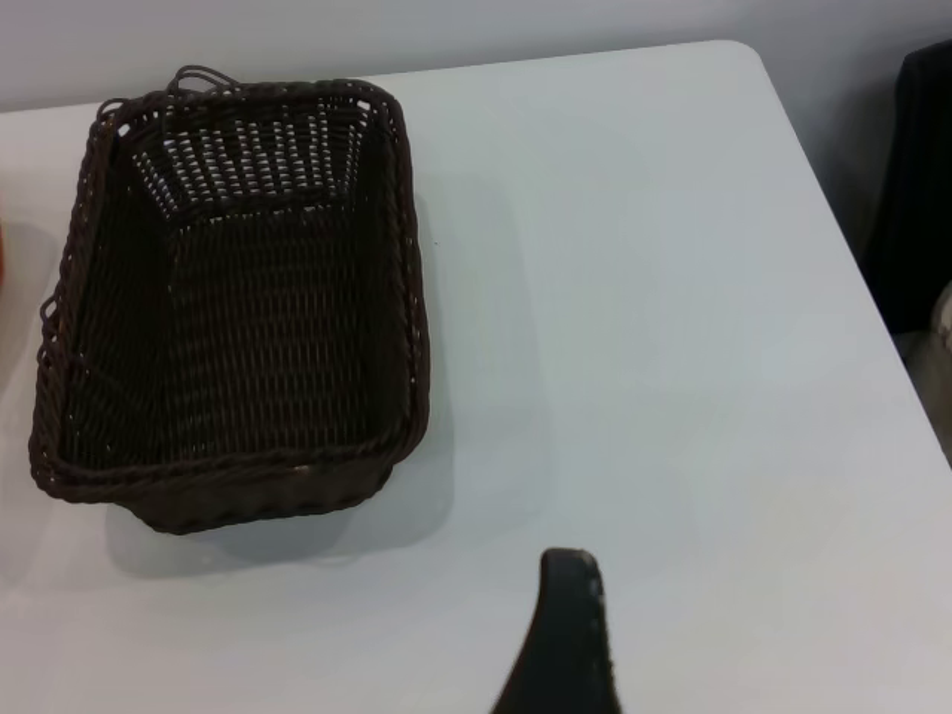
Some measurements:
What's the minimum gripper opening that fits around the whole black basket, in inches? Answer in a sentence.
Answer: My estimate is 7.9 inches.
